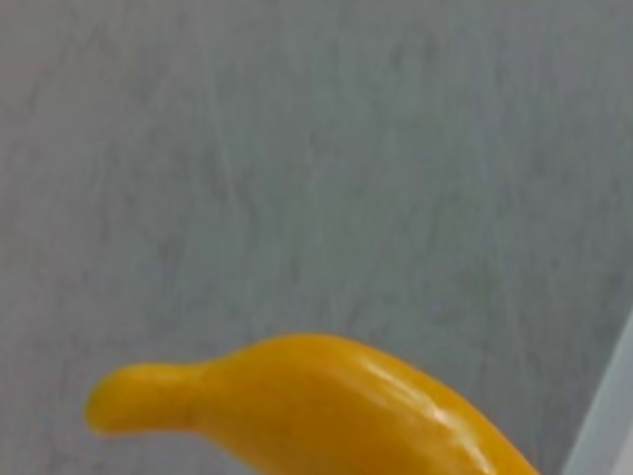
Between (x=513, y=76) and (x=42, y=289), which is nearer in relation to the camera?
(x=42, y=289)

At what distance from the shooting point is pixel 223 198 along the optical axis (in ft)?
2.128

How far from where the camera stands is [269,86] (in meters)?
0.657

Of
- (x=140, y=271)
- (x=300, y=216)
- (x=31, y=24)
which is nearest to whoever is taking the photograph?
(x=31, y=24)

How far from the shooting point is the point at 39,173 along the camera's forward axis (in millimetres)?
570

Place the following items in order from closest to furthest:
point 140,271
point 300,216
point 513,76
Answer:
1. point 140,271
2. point 300,216
3. point 513,76

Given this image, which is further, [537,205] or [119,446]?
[537,205]

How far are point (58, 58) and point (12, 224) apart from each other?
0.100m

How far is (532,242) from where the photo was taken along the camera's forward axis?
2.779 ft

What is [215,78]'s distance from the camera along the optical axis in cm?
63.1

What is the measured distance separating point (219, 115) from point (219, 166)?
0.034 metres

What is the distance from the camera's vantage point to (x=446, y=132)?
76.4cm

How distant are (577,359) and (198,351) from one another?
0.414m

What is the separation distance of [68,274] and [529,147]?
0.413 m

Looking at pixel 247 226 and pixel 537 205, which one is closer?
pixel 247 226

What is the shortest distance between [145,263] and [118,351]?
0.059 m

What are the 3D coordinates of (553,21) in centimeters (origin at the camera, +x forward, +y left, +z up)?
(81.6, -19.4, 17.8)

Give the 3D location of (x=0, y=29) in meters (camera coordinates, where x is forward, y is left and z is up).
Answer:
(0.545, 0.175, 0.115)

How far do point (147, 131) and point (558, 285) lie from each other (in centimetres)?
43.4

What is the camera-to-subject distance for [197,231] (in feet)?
2.101

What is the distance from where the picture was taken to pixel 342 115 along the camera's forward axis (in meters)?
0.698

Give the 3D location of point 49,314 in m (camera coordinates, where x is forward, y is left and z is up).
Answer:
(0.588, 0.161, -0.047)

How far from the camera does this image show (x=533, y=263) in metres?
0.853
